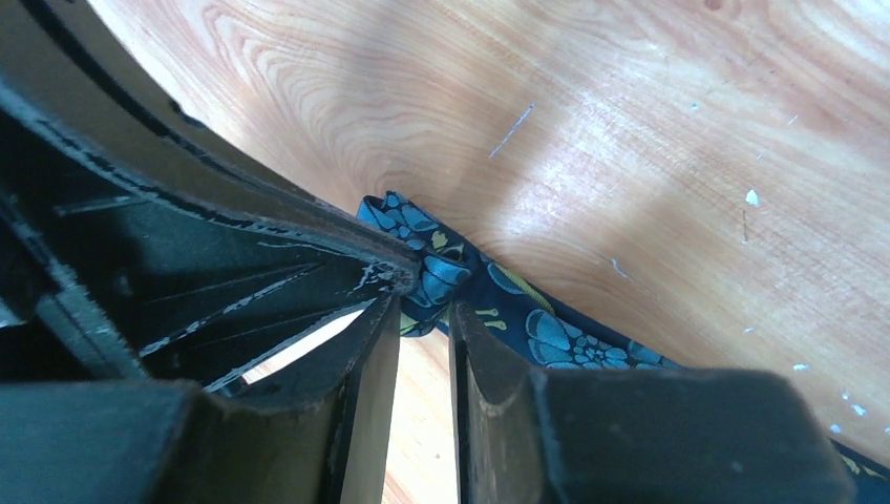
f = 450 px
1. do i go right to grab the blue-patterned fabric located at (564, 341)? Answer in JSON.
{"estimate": true}
